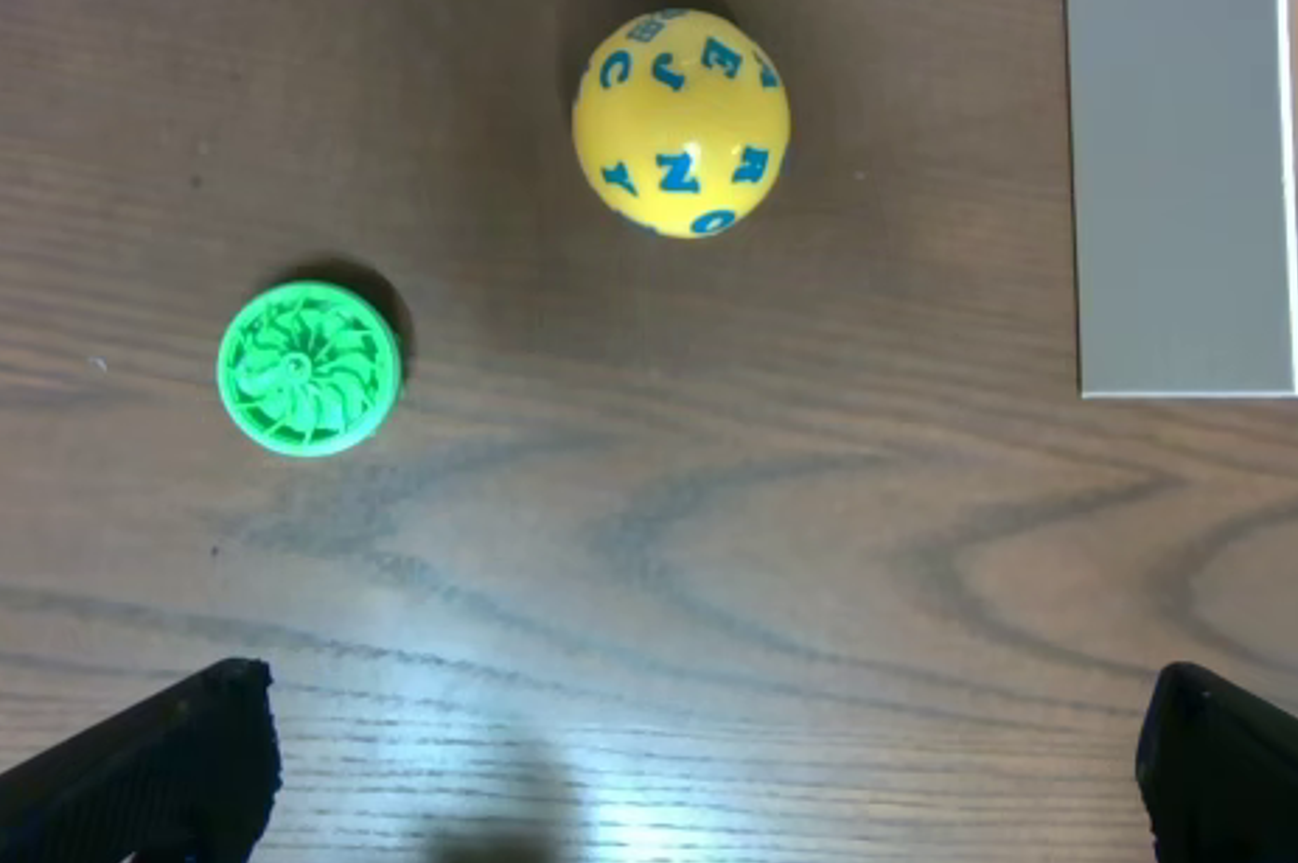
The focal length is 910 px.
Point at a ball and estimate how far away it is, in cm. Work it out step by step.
Location: (679, 110)
Endpoints: (602, 45), (758, 202)
Apparent size = sqrt((758 - 602)^2 + (202 - 45)^2) = 221 px
Physical size: about 6.2 cm
Depth = focal length * physical size / apparent size = 910 * 6.2 / 221 = 25.5 cm
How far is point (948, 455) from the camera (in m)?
0.33
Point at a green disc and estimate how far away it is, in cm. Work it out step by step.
Location: (306, 360)
Endpoints: (217, 368), (399, 368)
Apparent size = 399 - 217 = 182 px
Physical size: about 5.2 cm
Depth = focal length * physical size / apparent size = 910 * 5.2 / 182 = 26.0 cm
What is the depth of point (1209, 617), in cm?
34.5
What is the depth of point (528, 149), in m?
0.30
